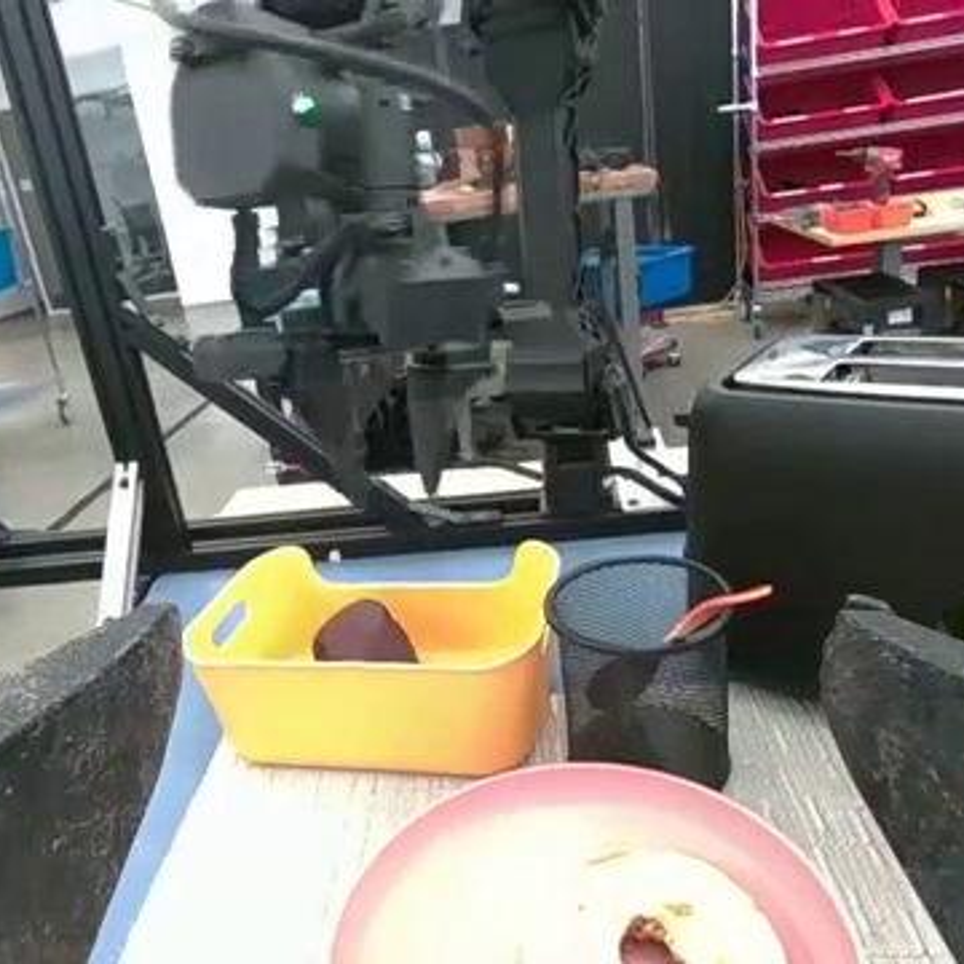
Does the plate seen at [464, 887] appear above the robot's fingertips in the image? No.
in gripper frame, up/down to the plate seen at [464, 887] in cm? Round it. Down: 24 centimetres.
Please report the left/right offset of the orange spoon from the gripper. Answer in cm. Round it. Right: 13 centimetres.
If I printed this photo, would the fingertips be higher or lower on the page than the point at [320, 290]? Lower.
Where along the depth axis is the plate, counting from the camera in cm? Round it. 37 centimetres.
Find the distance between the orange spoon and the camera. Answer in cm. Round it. 39 centimetres.
